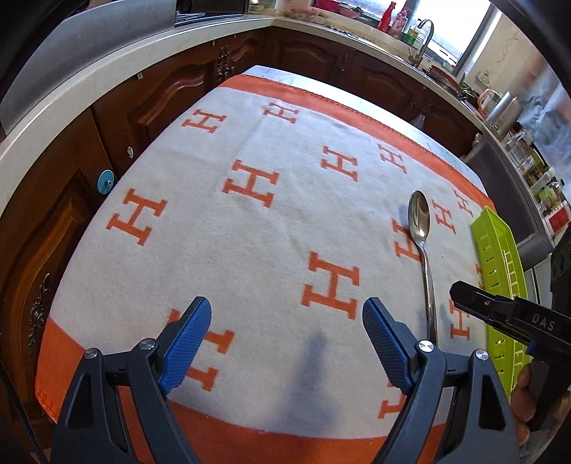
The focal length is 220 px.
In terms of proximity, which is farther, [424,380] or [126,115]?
[126,115]

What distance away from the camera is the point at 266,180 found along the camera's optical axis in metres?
0.202

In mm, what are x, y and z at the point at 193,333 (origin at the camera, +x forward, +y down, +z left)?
(91, 43, 42)

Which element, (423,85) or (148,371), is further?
(423,85)

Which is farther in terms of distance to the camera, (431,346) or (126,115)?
(126,115)

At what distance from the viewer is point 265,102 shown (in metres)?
0.277

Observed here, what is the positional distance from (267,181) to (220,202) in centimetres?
5.1

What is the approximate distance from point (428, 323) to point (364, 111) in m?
0.382

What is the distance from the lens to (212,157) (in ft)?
0.661

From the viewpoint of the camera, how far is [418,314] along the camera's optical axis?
0.173 m

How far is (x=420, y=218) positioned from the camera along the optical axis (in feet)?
0.687

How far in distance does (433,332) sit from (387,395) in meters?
0.080

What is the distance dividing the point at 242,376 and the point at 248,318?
4.1 cm

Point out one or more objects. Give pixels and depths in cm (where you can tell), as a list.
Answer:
- white blanket (271, 228): 17.9 cm
- curved steel faucet (431, 31)
- pale worktop (118, 67)
- round blue knob (105, 181): 23.1 cm

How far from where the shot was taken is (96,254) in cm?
13.1

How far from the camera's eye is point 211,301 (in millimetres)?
141

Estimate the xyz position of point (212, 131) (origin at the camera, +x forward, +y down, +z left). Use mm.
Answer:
(221, -128, 83)

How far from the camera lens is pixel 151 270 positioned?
14.0cm
